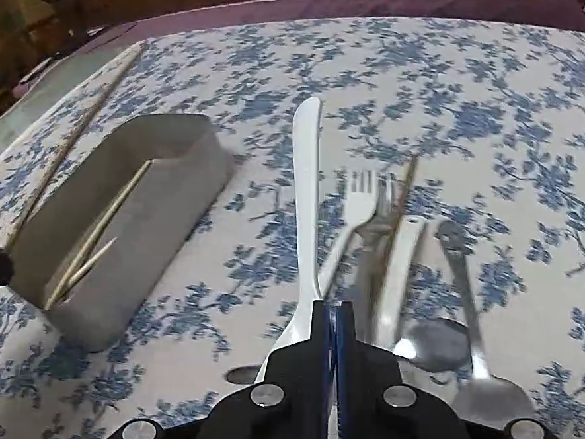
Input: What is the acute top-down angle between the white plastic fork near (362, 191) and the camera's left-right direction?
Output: about 74 degrees
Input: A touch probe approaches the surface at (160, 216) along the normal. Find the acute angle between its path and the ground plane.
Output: about 1 degree
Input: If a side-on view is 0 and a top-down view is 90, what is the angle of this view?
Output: about 44 degrees
